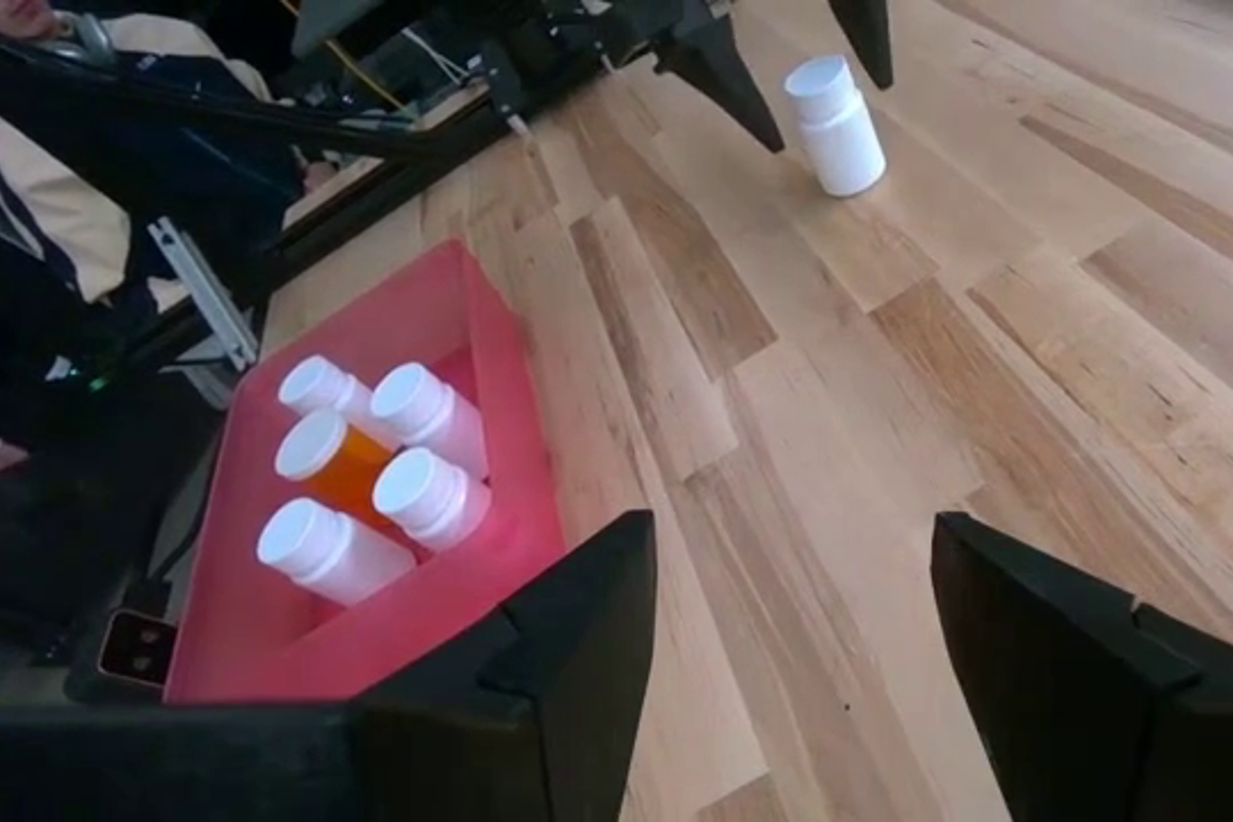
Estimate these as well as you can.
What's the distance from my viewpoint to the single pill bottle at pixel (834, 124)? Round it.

16 inches.

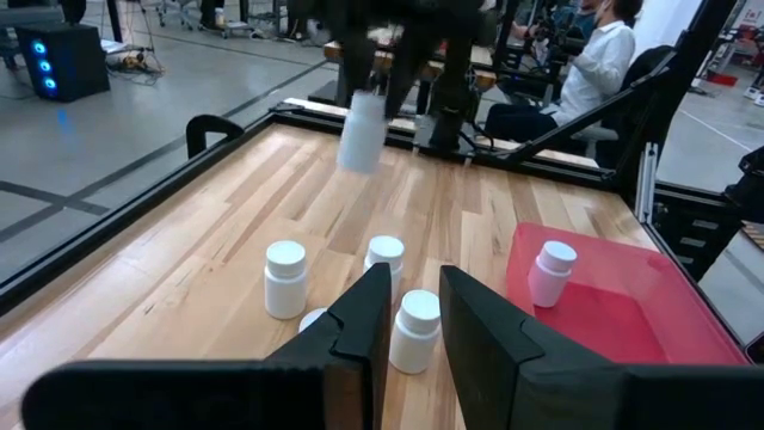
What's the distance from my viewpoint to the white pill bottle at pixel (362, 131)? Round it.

14 inches.

